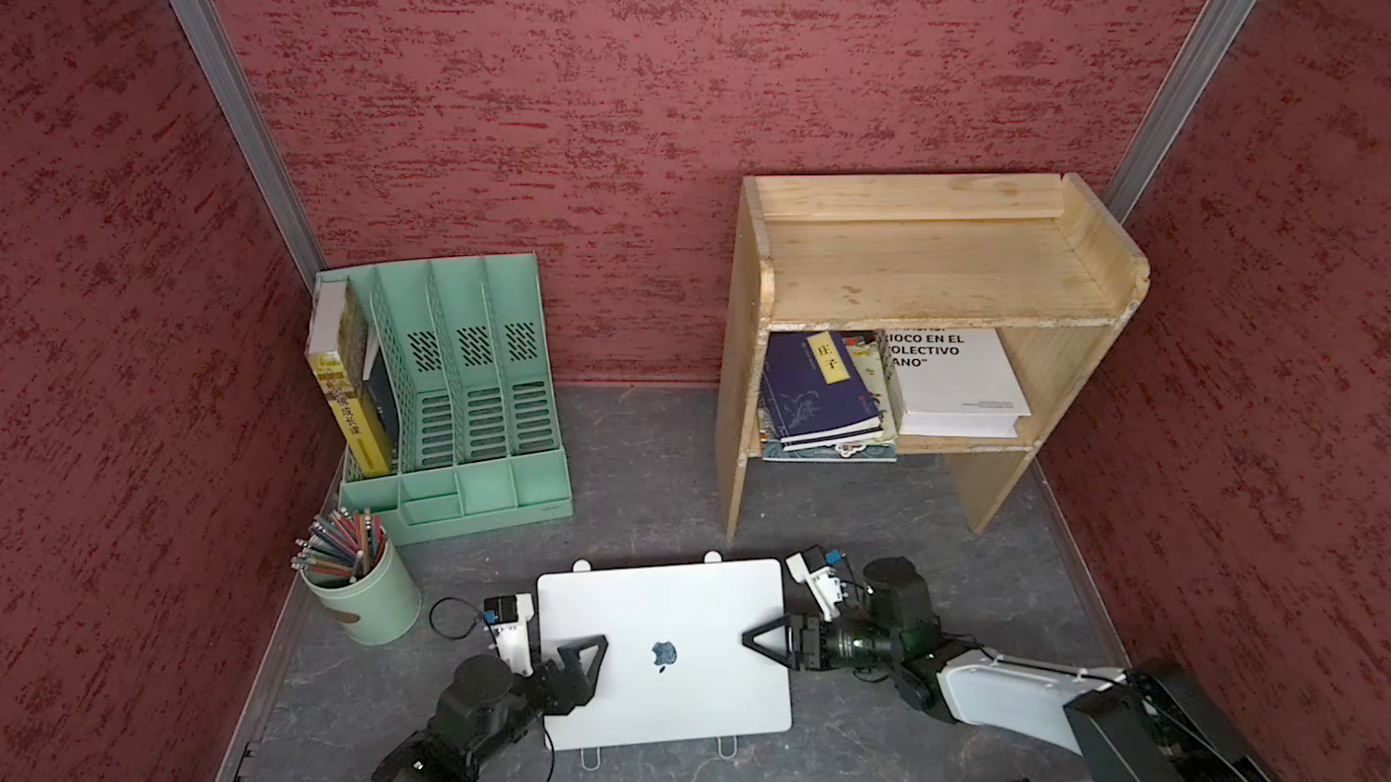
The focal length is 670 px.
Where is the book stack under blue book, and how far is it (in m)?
(884, 449), 0.863 m
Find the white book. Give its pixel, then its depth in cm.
(948, 381), 89.4 cm
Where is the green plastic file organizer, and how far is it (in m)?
(459, 352), 1.165 m
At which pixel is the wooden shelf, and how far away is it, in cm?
(1057, 272), 75.8 cm
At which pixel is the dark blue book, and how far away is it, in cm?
(816, 395), 88.8 cm
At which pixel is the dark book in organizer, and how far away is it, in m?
(378, 381), 1.015 m
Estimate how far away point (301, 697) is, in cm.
87.6
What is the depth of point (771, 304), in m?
0.69
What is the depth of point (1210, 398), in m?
0.83
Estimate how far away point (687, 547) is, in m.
1.02
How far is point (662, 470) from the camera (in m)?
1.12
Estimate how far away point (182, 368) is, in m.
0.79
